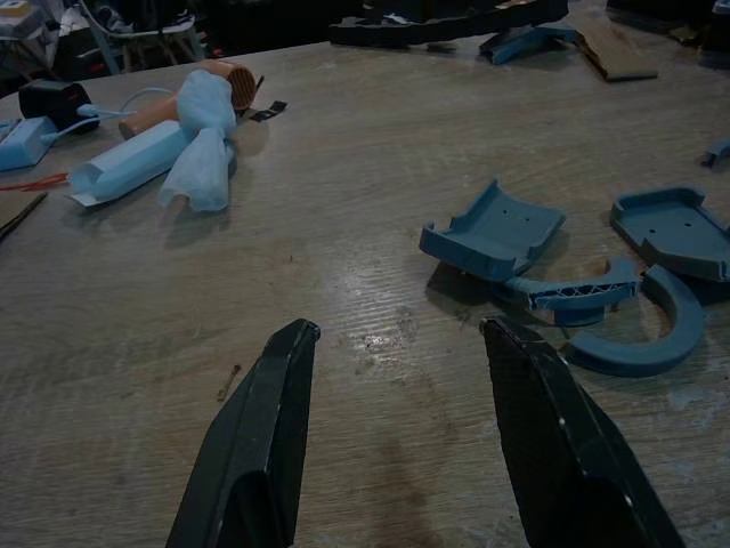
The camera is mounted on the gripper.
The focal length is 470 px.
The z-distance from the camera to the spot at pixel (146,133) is 35.9 cm.
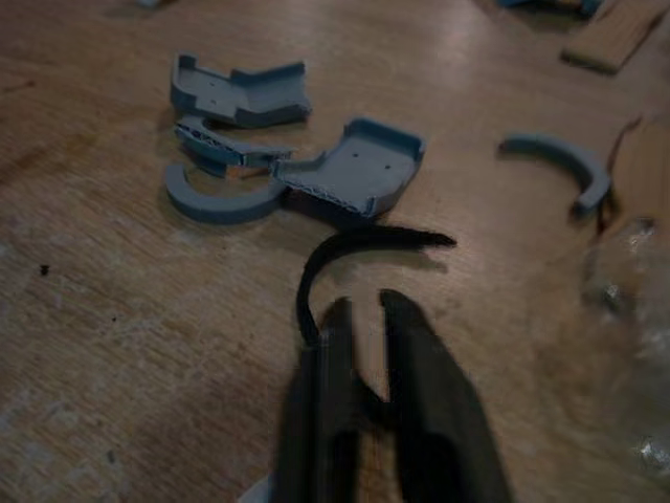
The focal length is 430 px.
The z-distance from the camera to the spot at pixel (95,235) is 18.8 cm.
